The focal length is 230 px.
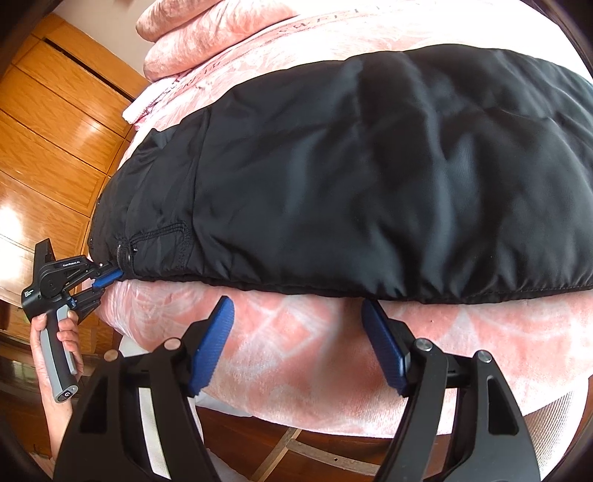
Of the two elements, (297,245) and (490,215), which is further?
(297,245)

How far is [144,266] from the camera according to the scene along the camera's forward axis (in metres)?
0.19

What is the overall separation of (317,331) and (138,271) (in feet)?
0.66

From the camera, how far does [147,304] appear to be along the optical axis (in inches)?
8.27

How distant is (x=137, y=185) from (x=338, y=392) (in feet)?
1.06

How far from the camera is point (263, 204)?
13.4 centimetres

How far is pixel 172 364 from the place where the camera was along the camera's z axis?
62 mm

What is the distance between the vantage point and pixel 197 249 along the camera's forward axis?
0.15 meters

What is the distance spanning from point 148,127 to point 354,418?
2.534ft

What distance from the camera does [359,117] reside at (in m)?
0.13

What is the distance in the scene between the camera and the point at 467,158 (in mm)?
83

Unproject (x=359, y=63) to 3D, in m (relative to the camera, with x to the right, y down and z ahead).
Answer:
(0.051, -0.149, 0.141)

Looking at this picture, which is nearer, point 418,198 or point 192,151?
point 418,198

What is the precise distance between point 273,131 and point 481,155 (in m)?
0.14

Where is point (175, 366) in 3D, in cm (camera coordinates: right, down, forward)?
(-4.4, 4.4, 6.4)

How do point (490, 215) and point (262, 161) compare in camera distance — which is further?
point (262, 161)

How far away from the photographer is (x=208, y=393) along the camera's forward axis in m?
0.14
